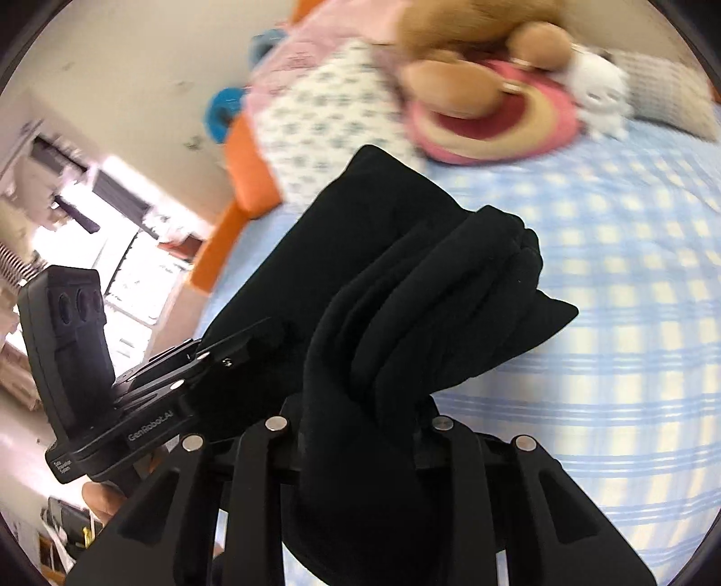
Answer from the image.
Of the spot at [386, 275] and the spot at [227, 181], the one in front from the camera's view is the spot at [386, 275].
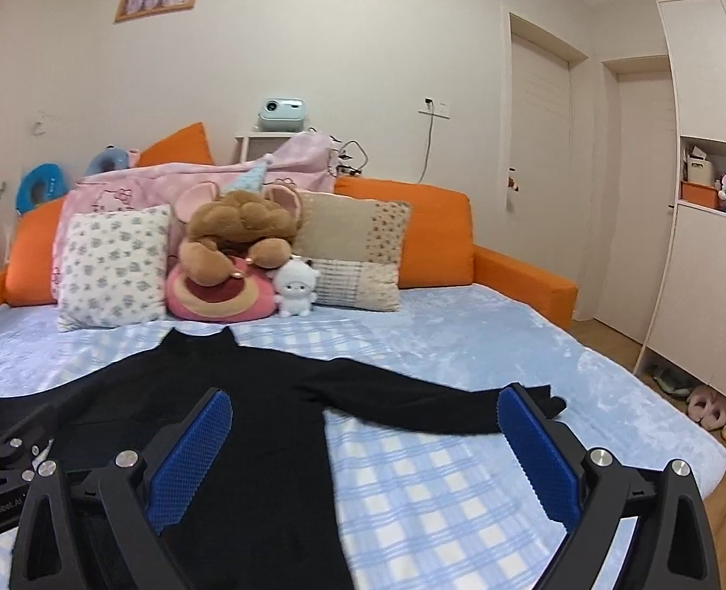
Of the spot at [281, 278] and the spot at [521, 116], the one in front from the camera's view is the spot at [281, 278].
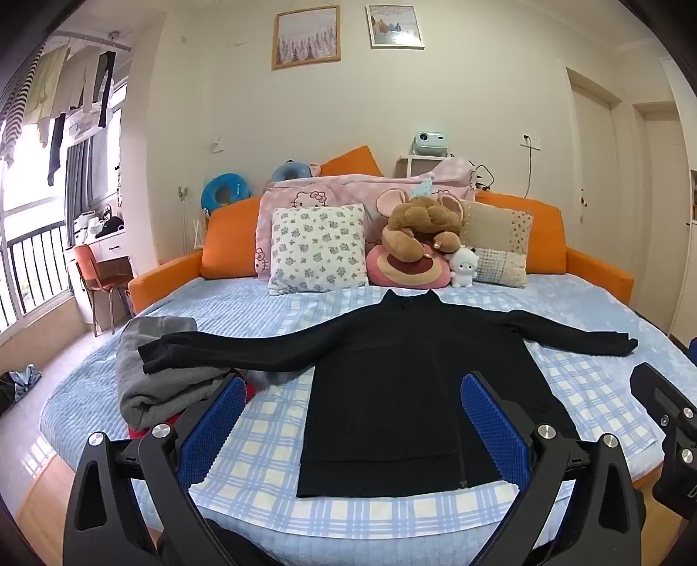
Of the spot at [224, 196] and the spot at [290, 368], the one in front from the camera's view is the spot at [290, 368].
